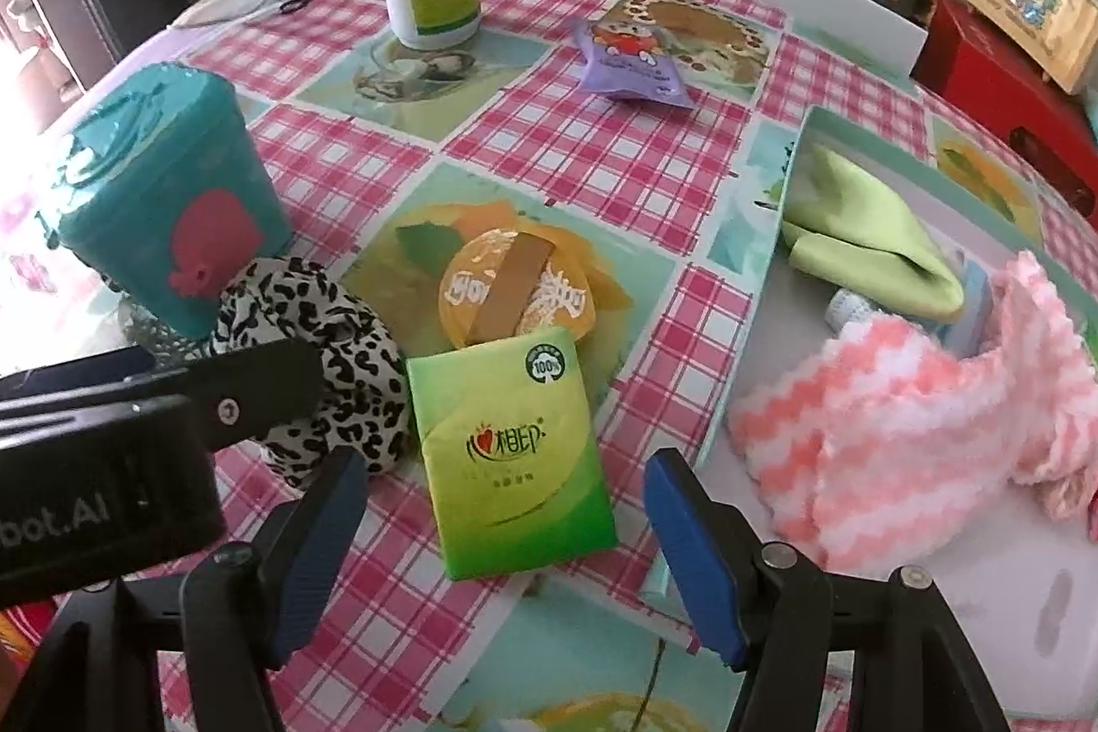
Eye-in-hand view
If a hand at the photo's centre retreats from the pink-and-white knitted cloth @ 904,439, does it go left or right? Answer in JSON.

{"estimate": "left"}

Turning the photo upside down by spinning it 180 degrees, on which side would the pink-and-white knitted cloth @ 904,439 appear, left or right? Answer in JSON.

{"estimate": "left"}

